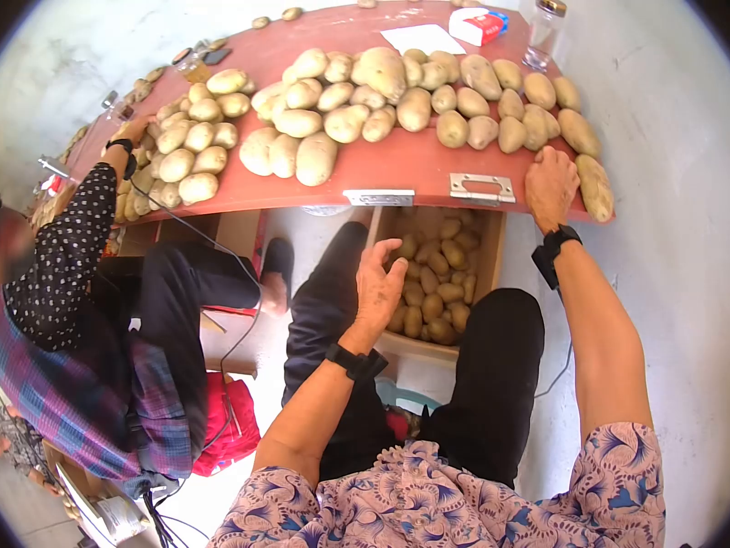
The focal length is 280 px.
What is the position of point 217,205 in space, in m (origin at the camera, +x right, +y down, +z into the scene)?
(-0.272, -0.129, 0.458)

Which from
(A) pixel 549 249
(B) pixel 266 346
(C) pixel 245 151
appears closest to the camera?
(A) pixel 549 249

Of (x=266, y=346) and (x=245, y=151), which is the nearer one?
(x=245, y=151)

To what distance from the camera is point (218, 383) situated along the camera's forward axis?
506 mm

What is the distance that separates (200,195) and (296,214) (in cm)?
44.7

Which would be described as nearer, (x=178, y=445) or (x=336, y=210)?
(x=178, y=445)

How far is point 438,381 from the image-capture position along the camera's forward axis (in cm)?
72.6

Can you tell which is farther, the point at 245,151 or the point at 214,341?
the point at 214,341

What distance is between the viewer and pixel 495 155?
390mm

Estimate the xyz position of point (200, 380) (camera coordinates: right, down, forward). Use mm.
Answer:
(-318, 204, 448)

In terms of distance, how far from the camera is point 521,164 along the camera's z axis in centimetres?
38.4

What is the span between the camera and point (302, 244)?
0.862m

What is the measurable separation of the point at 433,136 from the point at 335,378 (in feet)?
1.277

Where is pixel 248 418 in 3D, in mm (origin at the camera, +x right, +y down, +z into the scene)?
(-273, 337, 553)

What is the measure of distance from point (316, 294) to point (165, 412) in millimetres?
348

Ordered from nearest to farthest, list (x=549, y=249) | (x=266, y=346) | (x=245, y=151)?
(x=549, y=249)
(x=245, y=151)
(x=266, y=346)

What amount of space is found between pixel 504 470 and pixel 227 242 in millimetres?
764

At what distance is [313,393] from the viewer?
0.306m

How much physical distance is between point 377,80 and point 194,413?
62.8 cm

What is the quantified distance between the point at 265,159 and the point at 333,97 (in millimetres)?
149

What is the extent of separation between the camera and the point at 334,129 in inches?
15.24

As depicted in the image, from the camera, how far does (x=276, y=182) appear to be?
0.432m

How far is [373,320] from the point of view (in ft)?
1.138
